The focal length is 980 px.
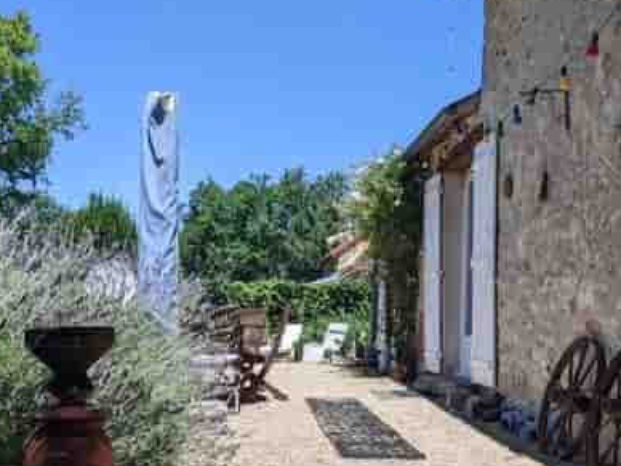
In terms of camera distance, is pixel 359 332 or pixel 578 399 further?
pixel 359 332

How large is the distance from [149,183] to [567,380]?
3.42 metres

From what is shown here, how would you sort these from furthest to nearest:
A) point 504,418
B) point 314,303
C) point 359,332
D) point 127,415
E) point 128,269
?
point 314,303 > point 359,332 > point 504,418 > point 128,269 > point 127,415

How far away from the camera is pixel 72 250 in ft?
16.9

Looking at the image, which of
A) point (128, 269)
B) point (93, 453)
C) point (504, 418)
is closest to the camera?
point (93, 453)

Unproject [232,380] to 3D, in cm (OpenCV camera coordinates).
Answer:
(-71, 136, 896)

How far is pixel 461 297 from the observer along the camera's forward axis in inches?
427

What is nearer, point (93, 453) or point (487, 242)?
point (93, 453)

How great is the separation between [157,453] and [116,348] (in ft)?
1.93

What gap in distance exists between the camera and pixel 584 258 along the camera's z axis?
6621 mm

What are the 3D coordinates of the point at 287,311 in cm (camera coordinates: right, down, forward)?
(-27, 93, 1158)

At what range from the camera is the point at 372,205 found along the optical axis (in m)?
13.5

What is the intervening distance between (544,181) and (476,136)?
7.63ft

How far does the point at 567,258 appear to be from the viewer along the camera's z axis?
22.9ft

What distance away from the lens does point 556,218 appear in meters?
7.30

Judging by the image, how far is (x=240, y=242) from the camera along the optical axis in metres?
44.4

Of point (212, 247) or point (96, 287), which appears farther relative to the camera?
point (212, 247)

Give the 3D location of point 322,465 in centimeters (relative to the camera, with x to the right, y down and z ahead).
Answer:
(8, 145, 608)

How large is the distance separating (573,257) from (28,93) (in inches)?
1013

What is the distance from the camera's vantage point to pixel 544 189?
298 inches

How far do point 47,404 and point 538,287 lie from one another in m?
4.59

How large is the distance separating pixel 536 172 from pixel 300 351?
1153cm

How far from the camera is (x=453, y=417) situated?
8.77 meters
